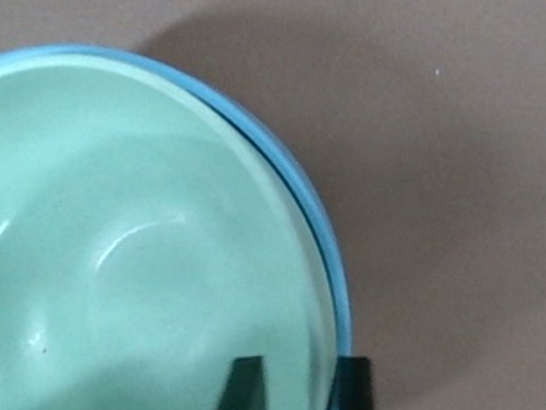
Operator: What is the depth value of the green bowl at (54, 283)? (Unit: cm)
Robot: 21.5 cm
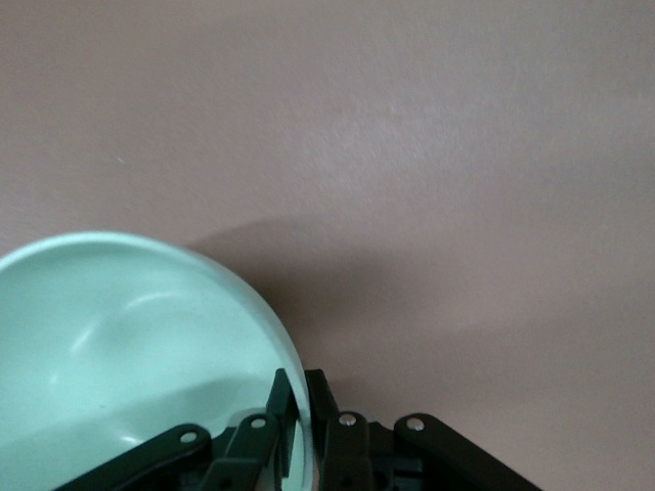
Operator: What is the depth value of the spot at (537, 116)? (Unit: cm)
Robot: 17.4 cm
